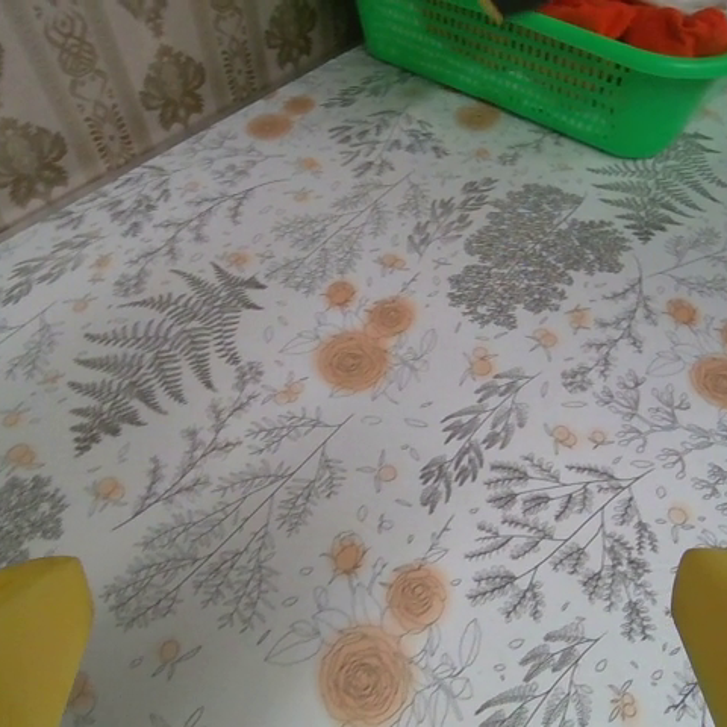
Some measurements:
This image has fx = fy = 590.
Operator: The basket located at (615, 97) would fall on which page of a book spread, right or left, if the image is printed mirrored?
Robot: left
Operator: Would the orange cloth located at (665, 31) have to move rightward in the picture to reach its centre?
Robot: no
